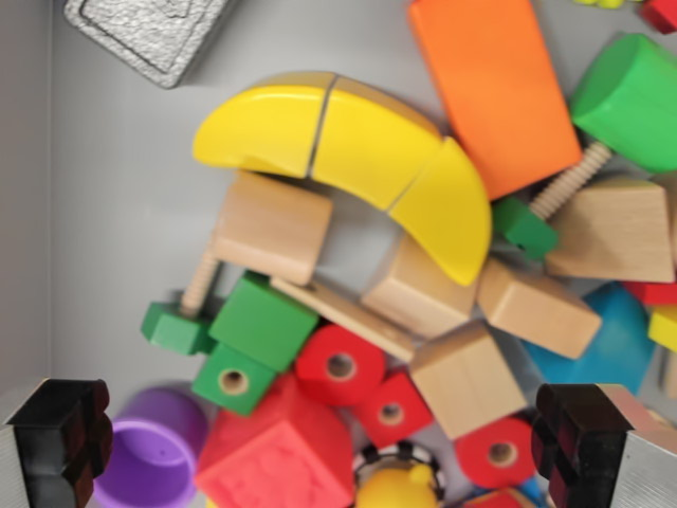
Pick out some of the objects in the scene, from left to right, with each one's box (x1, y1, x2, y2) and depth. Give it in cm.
1. silver metallic block: [65, 0, 235, 88], 21.7 cm
2. purple cup: [94, 388, 208, 508], 29.5 cm
3. green wooden block: [142, 303, 215, 355], 24.8 cm
4. green wooden block: [193, 344, 276, 416], 26.4 cm
5. red block with hole: [195, 375, 354, 508], 24.5 cm
6. green wooden block: [209, 272, 318, 373], 24.8 cm
7. natural wooden block: [211, 171, 332, 284], 22.6 cm
8. natural wooden block: [271, 277, 415, 362], 25.9 cm
9. red block with hole: [351, 370, 434, 449], 29.8 cm
10. natural wooden block: [361, 234, 477, 339], 25.2 cm
11. natural wooden block: [409, 321, 527, 439], 27.1 cm
12. orange block: [409, 0, 582, 200], 22.4 cm
13. natural wooden block: [478, 258, 602, 359], 23.6 cm
14. green wooden block: [492, 197, 559, 260], 23.9 cm
15. blue toy block: [526, 283, 655, 394], 25.6 cm
16. wooden toy screw: [530, 142, 612, 221], 24.1 cm
17. natural wooden block: [546, 177, 675, 283], 24.0 cm

